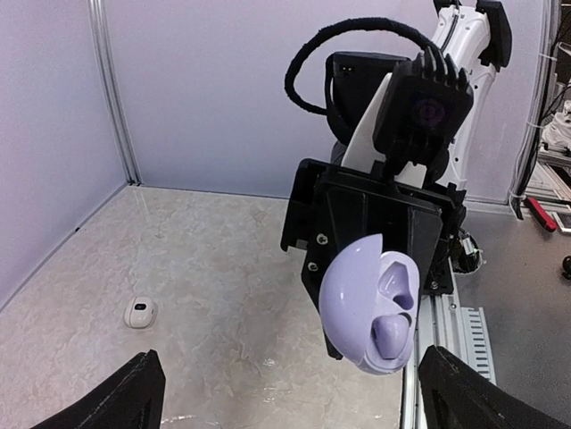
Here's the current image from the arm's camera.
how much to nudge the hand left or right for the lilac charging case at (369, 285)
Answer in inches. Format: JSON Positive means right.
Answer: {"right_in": 1.0}
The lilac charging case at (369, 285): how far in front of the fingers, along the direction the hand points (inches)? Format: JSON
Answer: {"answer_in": 0.6}
